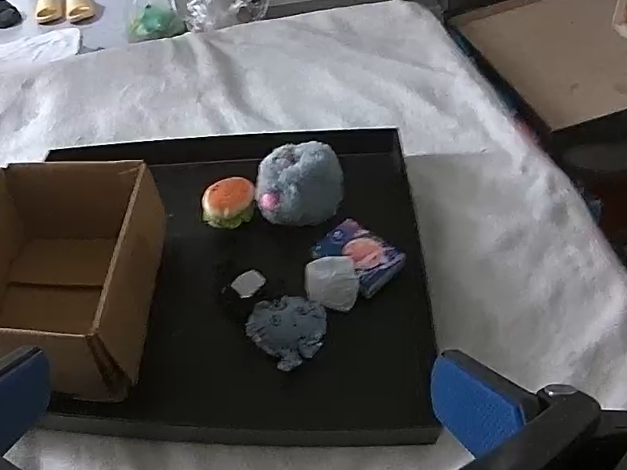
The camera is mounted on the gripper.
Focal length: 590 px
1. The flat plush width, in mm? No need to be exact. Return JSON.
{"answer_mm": 59}
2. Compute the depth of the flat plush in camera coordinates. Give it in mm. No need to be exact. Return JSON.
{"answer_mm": 442}
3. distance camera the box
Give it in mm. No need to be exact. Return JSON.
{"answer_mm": 513}
